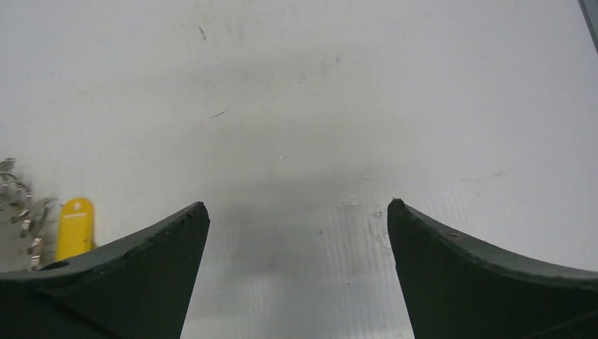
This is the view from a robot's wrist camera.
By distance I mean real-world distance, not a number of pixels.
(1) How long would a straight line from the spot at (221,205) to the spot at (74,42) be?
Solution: About 6.6 inches
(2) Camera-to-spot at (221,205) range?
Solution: About 7.8 inches
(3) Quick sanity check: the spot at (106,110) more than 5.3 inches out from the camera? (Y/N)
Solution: Y
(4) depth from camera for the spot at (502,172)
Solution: About 7.9 inches
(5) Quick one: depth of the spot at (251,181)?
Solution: About 7.9 inches
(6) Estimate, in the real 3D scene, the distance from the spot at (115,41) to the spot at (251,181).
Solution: About 5.9 inches
